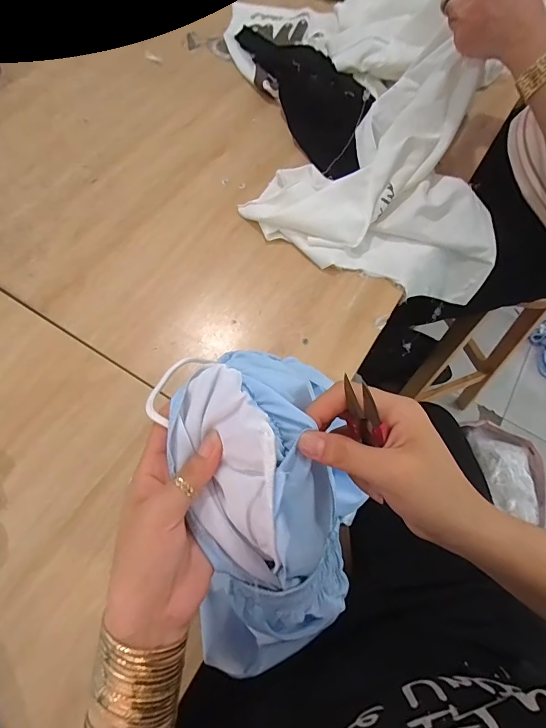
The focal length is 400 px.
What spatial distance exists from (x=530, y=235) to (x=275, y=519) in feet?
1.90

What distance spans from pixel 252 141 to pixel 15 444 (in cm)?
54.3

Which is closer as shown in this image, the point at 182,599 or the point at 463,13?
the point at 182,599

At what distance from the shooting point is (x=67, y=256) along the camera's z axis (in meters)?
0.52

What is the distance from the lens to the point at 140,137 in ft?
2.02

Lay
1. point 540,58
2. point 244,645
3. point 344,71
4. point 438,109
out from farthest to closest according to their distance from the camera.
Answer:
point 344,71 > point 438,109 > point 540,58 > point 244,645

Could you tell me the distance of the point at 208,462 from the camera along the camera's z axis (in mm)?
241

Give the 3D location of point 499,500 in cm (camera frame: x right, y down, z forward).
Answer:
(50.5, 30.3, 88.3)

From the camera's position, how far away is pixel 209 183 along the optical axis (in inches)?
23.26

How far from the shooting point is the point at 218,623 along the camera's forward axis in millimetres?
359

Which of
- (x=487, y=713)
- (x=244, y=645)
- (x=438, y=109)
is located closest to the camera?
(x=487, y=713)

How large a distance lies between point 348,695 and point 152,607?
31.7cm

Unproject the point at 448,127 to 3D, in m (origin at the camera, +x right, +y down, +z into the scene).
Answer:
(0.234, -0.316, 0.529)

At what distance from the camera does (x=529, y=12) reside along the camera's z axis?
41.4cm

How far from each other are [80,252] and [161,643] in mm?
469

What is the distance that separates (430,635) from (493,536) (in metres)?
0.28

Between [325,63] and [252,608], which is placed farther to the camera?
[325,63]

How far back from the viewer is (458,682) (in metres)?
0.28

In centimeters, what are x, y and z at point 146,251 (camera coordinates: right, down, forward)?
(-16.8, -14.9, 52.9)

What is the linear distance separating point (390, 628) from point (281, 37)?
966 millimetres

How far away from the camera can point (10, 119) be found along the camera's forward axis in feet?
2.02

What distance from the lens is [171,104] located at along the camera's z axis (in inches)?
25.64

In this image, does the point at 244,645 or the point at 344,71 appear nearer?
the point at 244,645
